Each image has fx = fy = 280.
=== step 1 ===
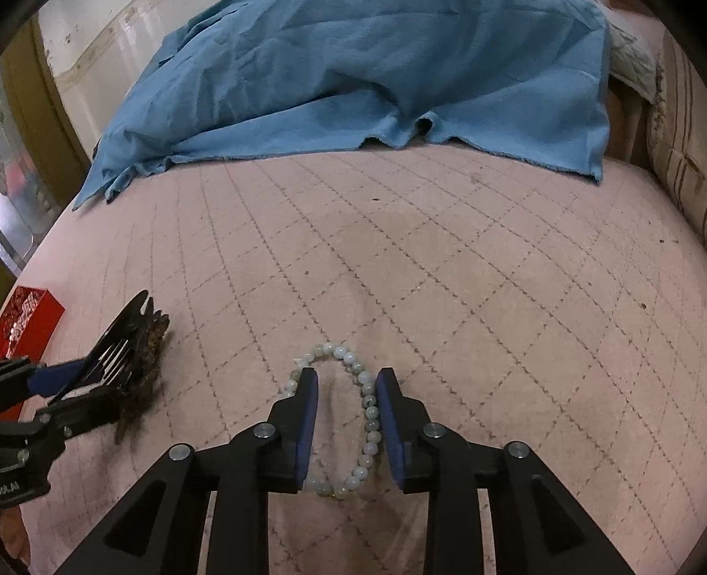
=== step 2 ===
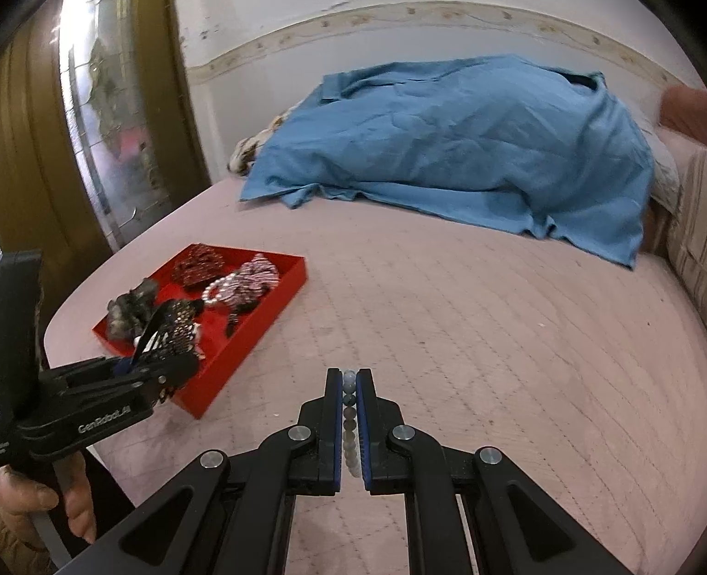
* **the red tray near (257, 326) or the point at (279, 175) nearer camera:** The red tray near (257, 326).
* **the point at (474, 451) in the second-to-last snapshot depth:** 6.8cm.
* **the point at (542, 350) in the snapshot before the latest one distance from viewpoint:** 11.4cm.
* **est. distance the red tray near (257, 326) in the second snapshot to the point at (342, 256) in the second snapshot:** 18.2cm.
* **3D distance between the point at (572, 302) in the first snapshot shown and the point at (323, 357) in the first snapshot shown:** 14.3cm.
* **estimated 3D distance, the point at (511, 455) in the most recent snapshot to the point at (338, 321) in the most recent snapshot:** 22.6cm.
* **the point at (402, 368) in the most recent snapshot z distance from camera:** 26.0cm.
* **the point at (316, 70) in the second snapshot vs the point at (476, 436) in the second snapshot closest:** The point at (476, 436) in the second snapshot.
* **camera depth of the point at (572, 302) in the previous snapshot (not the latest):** 12.6cm.
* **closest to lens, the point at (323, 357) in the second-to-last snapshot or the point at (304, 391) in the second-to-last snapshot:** The point at (304, 391) in the second-to-last snapshot.
